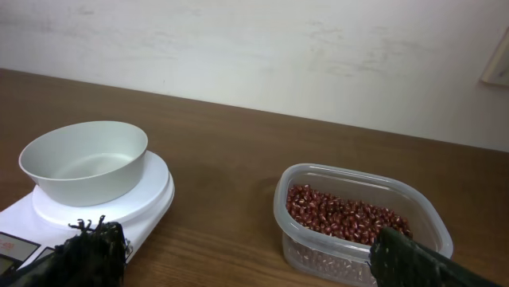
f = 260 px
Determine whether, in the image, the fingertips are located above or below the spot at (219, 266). In the image, the fingertips are above the spot at (219, 266).
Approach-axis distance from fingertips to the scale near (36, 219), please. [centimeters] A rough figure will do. 13 cm more.
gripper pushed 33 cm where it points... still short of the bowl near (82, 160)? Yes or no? No.
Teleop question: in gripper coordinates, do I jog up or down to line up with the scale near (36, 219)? It's down in the gripper's frame.
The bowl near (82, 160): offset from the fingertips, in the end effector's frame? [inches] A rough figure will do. Go 9 in left, 3 in down and 8 in forward.
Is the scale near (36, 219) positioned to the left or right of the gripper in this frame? Left, judging by the image.
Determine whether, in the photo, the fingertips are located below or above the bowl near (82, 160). In the photo, the fingertips are below the bowl near (82, 160).
